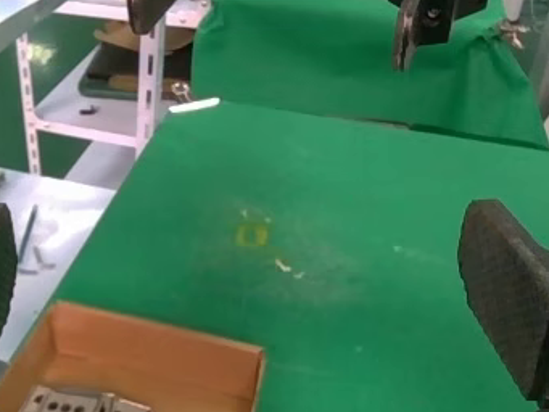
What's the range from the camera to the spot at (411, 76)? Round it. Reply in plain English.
Roughly 5 ft.
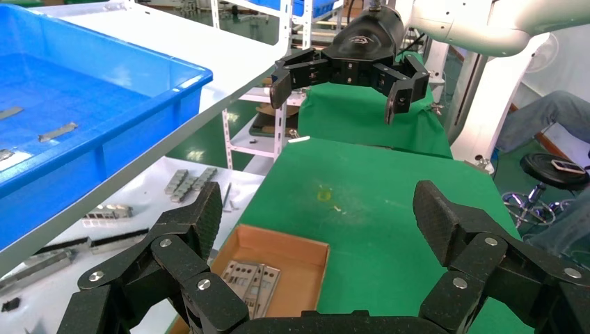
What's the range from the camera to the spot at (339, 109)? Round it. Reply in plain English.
Roughly 5 ft.
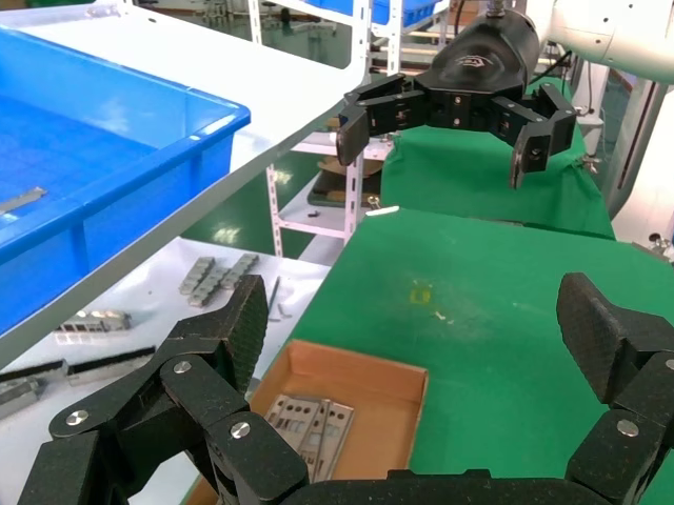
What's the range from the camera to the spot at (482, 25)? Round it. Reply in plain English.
Roughly 1 ft.
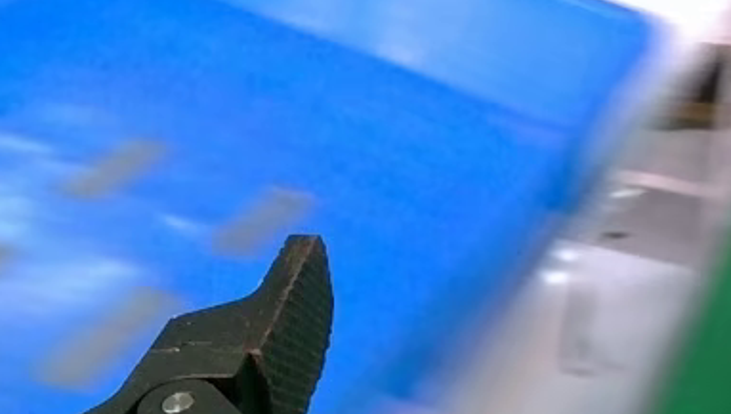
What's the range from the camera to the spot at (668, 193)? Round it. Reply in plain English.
Roughly 6 ft.
